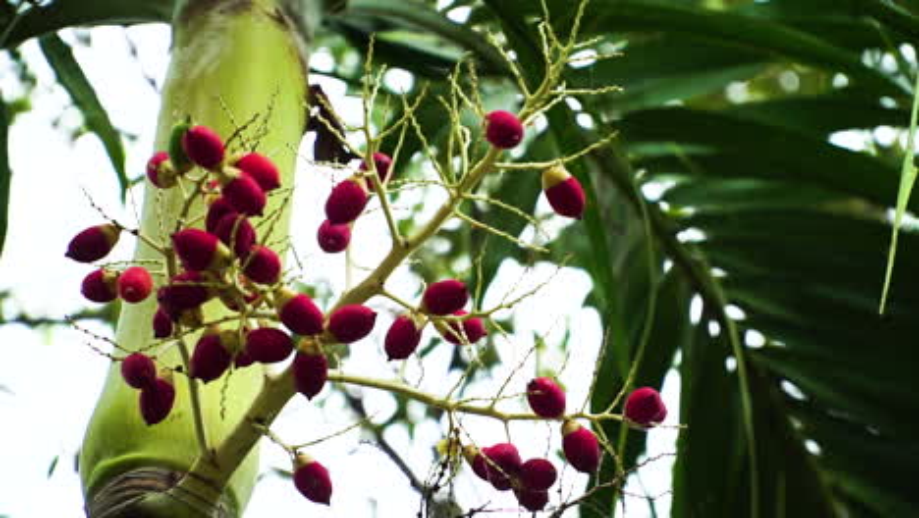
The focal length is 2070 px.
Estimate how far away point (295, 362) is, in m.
1.037
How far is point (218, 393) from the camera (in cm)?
111.0
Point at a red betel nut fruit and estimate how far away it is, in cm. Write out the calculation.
Location: (199, 250)
Edges: (173, 238), (228, 261)
Span in pixels = √((228 - 173)² + (261 - 238)²) = 60 px
Actual span ≈ 3.0 cm
Distance = focal length · actual span / span in pixels = 2070 · 3.0 / 60 = 103.5 cm
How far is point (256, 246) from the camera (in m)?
1.066
